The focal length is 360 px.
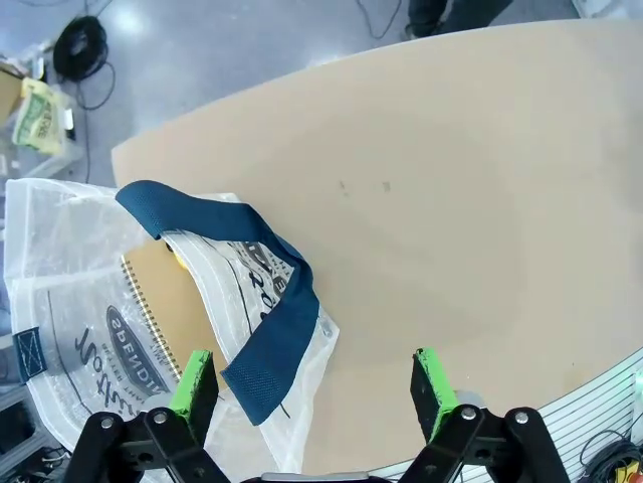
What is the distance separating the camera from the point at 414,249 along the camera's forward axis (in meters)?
0.47

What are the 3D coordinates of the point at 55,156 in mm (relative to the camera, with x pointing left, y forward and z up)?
(1109, 1202, 377)

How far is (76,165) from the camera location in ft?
4.21

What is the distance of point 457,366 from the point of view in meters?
0.48

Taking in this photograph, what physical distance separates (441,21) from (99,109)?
140.5 centimetres

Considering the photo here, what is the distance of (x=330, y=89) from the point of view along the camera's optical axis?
1.508ft

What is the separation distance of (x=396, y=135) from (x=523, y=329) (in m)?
0.33

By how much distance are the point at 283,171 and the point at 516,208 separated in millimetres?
326

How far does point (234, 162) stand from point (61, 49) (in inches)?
62.97

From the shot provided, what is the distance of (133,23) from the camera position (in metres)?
1.22

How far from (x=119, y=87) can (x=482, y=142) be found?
142.6 centimetres

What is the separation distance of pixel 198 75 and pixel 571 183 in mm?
1276

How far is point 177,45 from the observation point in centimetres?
122.3

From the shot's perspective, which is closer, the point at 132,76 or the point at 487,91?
the point at 487,91

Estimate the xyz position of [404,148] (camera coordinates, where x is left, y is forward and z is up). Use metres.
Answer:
(-0.110, 0.460, 0.130)

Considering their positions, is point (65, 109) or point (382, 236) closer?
point (382, 236)

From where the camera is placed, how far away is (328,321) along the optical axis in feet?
1.55

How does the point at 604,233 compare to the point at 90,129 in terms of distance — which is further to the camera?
the point at 90,129

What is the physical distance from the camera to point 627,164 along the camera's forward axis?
435 mm

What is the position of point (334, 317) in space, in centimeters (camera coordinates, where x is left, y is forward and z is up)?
(-1.7, 48.1, -9.4)

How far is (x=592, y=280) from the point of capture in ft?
1.49
